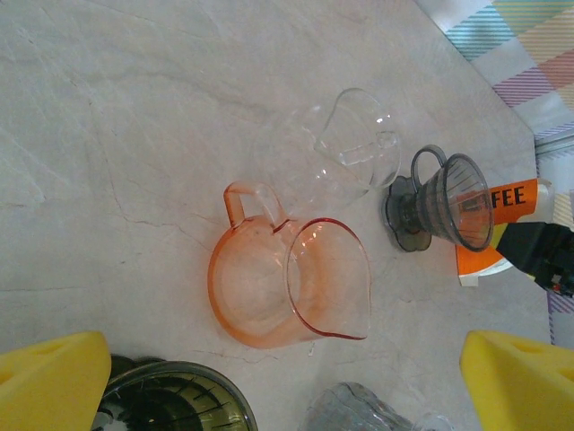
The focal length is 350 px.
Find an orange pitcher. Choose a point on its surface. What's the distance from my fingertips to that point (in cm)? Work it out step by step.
Where the fingertips would meet: at (284, 350), depth ≈ 9.3 cm
Orange pitcher: at (321, 276), depth ≈ 31.5 cm
Ahead = object depth − fingertip depth = 31.5 − 9.3 = 22.2 cm
Right of the fingertips ≈ 3.5 cm
Down from the fingertips ≈ 1.8 cm
Distance = √(ahead² + right² + down²) = √(22.2² + 3.5² + 1.8²) = 22.5 cm
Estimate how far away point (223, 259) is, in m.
0.276
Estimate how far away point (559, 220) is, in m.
0.769
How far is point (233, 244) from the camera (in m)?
0.279
